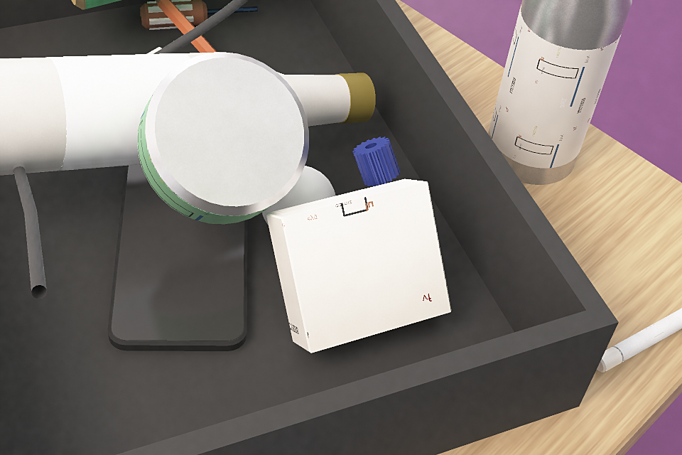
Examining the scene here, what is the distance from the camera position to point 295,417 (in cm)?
46.2

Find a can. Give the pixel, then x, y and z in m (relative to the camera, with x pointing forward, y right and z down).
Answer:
(222,138), at (0.541, -0.059, -0.045)

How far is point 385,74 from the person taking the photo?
0.675 meters

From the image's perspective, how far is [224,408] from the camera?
0.545 metres

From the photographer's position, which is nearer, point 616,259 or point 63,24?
point 616,259

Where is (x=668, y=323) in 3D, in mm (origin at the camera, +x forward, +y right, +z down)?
(597, 182, 53)

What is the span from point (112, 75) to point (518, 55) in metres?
0.229

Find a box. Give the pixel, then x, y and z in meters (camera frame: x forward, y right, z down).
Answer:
(359, 264), at (0.553, 0.009, 0.019)

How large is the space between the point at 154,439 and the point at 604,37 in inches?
12.58

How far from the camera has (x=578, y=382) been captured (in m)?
0.545

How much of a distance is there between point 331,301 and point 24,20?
0.325 meters

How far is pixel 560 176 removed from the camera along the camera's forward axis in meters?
0.673

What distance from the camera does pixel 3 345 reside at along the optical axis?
0.559 meters

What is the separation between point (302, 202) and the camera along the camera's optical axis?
59.2 centimetres

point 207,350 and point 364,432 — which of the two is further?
point 207,350

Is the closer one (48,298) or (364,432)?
(364,432)

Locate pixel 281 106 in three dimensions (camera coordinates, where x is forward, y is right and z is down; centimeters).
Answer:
(55.4, -3.0, -6.2)

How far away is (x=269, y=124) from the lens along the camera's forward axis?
0.550m

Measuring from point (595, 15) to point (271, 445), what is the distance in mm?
289
